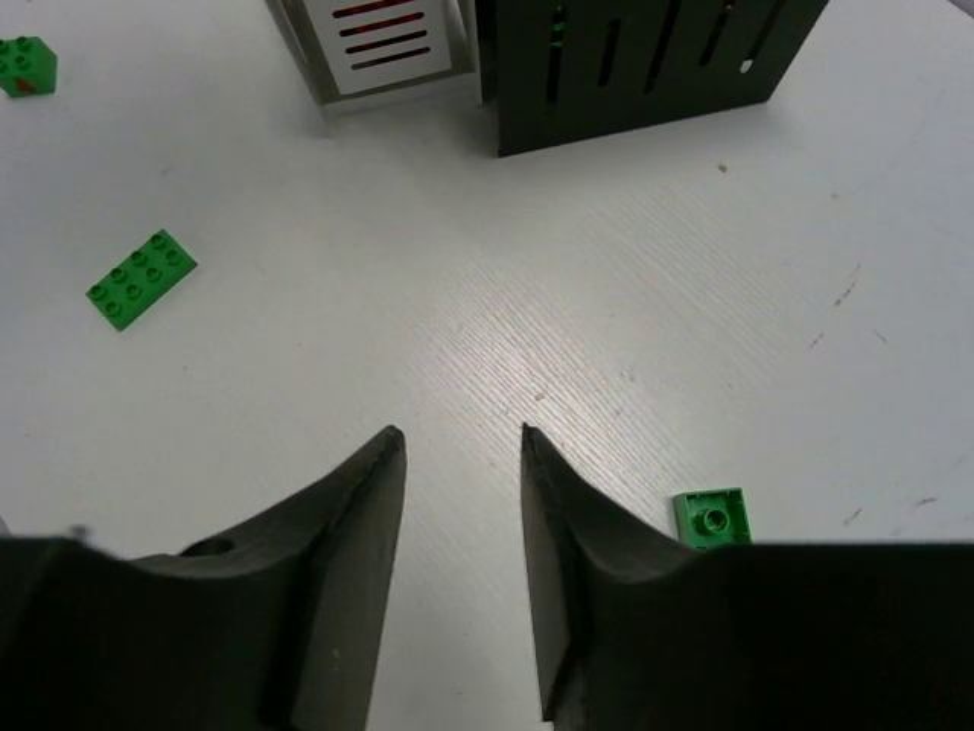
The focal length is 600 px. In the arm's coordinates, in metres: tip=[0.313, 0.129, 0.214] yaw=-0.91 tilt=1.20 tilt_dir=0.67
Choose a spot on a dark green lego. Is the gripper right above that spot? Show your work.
Dark green lego: pixel (149, 273)
Spot straight below the gripper: (483, 510)
Error right in the picture ≈ -0.215 m
Error up in the picture ≈ 0.144 m
Picture right, in the arm's axes = (cos(yaw), sin(yaw)) = (cos(-0.91), sin(-0.91)) = (0.614, -0.790)
Picture up, in the arm's axes = (-sin(yaw), cos(yaw)) = (0.790, 0.614)
Move = error right × picture right + error up × picture up = -0.215 × (0.614, -0.790) + 0.144 × (0.790, 0.614) = (-0.018, 0.258) m
Goal = tip + move = (0.313, 0.129) + (-0.018, 0.258) = (0.295, 0.387) m
Distance to move = √((-0.018)² + 0.258²) = 0.259 m
Lined up (within 0.02 m)? 0.259 ≥ 0.02, so no
